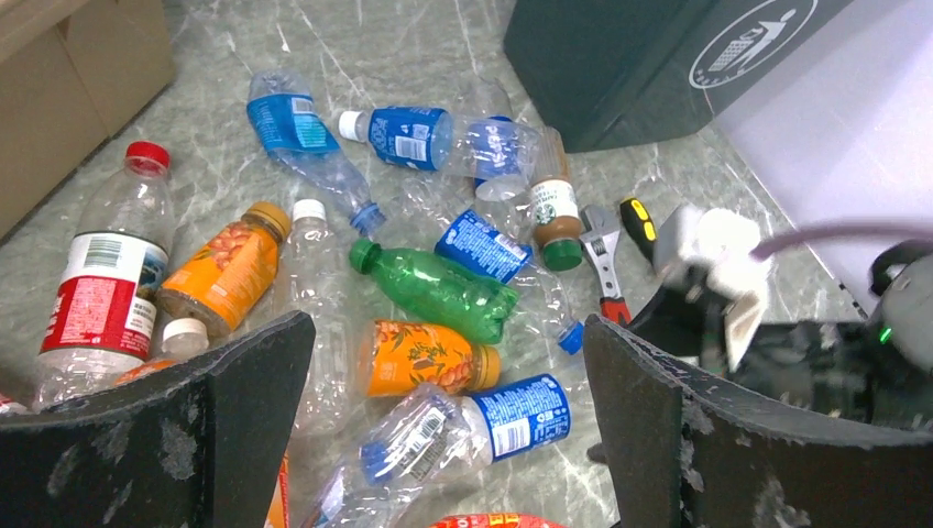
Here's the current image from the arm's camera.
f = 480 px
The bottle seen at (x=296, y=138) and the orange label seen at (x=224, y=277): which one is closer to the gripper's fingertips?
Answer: The orange label.
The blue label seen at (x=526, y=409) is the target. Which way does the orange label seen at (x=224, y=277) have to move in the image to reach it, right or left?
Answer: Right.
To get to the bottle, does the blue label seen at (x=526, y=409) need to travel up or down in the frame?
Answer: Up.
